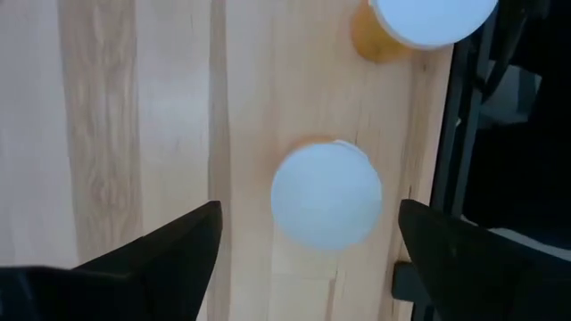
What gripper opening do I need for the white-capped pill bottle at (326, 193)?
4.3 cm
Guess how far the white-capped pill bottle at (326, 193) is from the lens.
11.2 cm
